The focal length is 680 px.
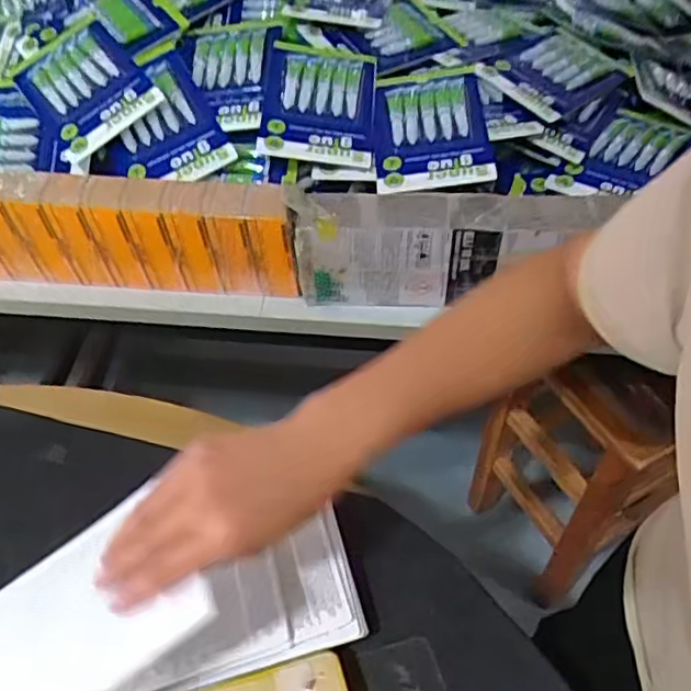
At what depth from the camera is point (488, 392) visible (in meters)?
0.45

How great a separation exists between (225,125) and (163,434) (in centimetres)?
32.1

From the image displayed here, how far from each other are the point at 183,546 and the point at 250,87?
524mm

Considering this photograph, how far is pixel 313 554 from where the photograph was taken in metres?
0.49

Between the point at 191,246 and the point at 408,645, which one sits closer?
the point at 408,645

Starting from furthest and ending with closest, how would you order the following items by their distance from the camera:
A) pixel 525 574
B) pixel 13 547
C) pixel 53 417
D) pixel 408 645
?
pixel 525 574 > pixel 53 417 > pixel 13 547 > pixel 408 645

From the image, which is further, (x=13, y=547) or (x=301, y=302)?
(x=301, y=302)

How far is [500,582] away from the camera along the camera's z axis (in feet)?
4.24

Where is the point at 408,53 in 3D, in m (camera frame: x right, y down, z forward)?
(0.071, -0.330, 0.774)

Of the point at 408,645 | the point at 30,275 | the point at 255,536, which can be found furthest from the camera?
the point at 30,275

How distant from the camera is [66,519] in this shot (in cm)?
57.8

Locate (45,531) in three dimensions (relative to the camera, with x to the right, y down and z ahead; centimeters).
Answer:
(-25.0, 15.5, 57.1)

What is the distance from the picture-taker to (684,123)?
29.91 inches

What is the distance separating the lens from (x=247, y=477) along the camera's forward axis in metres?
0.38

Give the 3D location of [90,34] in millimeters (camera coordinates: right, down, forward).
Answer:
(-275, -336, 739)

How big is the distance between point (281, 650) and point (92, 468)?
24.8 centimetres

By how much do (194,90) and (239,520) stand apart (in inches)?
20.25

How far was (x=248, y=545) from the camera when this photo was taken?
370 mm

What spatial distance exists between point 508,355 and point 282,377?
1230 mm

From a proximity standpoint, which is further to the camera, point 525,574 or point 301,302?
point 525,574

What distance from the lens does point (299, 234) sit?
2.037ft

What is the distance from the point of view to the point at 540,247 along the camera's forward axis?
60.8 cm

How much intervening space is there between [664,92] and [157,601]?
760mm
